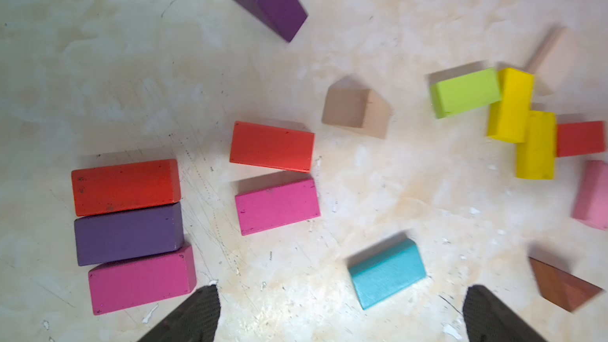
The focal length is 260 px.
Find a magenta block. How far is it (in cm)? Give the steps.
Location: (600, 183)
Endpoints: (589, 225), (607, 163)
Apparent span = √((607 - 589)² + (225 - 163)²) = 65 px
Physical span ≈ 6.2 cm
Depth = focal length · physical span / apparent span = 260 · 6.2 / 65 = 24.8 cm
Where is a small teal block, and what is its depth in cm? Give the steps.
Location: (383, 275)
Endpoints: (355, 289), (420, 256)
Apparent span = √((420 - 355)² + (289 - 256)²) = 73 px
Physical span ≈ 6.0 cm
Depth = focal length · physical span / apparent span = 260 · 6.0 / 73 = 21.4 cm
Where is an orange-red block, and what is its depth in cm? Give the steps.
Location: (113, 188)
Endpoints: (123, 165), (128, 209)
Apparent span = √((128 - 123)² + (209 - 165)²) = 44 px
Physical span ≈ 2.9 cm
Depth = focal length · physical span / apparent span = 260 · 2.9 / 44 = 17.1 cm
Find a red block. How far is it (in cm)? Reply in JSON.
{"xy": [579, 136], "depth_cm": 25.9}
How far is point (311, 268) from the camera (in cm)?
21.9
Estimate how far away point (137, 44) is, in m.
0.196
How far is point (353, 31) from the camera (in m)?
0.230
